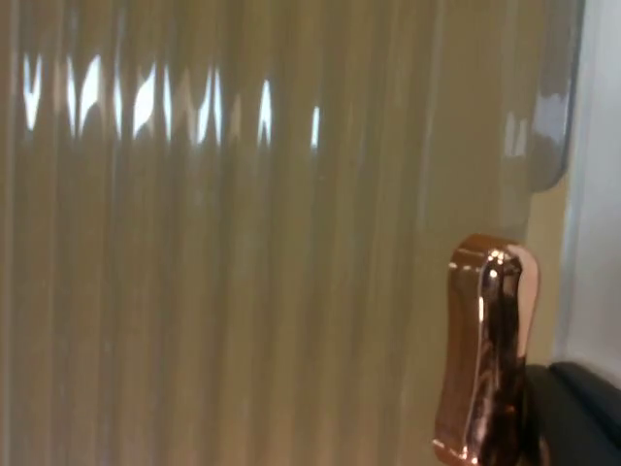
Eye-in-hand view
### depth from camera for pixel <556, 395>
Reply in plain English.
Pixel <556, 395> is at a depth of 103 millimeters.

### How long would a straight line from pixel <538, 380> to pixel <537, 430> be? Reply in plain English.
From pixel <538, 380> to pixel <537, 430> it is 18 millimeters.

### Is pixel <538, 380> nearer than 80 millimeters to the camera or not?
No.

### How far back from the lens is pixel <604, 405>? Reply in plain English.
The distance from the camera to pixel <604, 405> is 97 millimeters.

